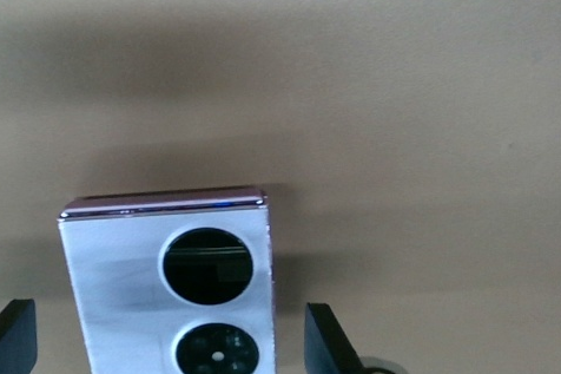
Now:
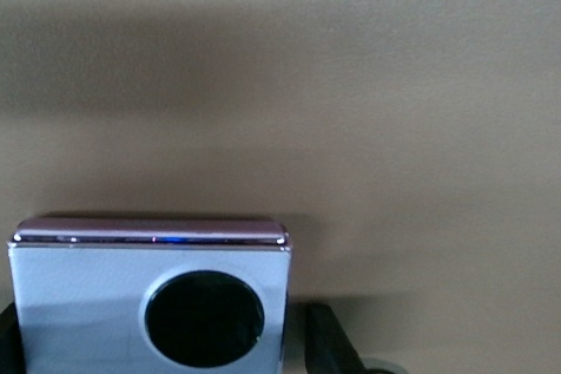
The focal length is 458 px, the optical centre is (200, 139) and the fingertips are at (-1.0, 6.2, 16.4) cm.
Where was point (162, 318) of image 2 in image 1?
[176, 267]
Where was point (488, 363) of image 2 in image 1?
[446, 310]
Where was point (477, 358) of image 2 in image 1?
[436, 304]
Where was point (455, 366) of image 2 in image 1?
[418, 311]
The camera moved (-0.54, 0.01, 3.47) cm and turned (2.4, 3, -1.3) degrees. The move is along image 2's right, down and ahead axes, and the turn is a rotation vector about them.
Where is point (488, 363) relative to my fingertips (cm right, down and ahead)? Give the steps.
Match in image 1: (446, 310)
Lens distortion: small
Corrected for the turn = (446, 310) rotated by (-2.4, -3, 1.3) degrees = (416, 333)
Disparity in x = 416 − 488 = -72 px
Pixels from centre = 416 − 200 = 216 px
Depth = (focal length × move right − pixels from centre × move ahead) / disparity = (458 × (-0.54) − 216 × 3.47) / (-72) = (-247.32 − 749.52) / (-72) = -996.84 / (-72) = 13.8 cm
Right of the camera = (x − centre x) × depth / focal length = (488 − 200) × 13.8 / 458 = 8.7 cm
Down from the camera = (y − centre y) × depth / focal length = (363 − 139) × 13.8 / 458 = 6.7 cm
From the fingertips = (right, down, depth) − fingertips = (8.7, 6.7, 13.8) − (-1.0, 6.2, 16.4) = (9.7, 0.5, -2.6) cm
Between the fingers? no
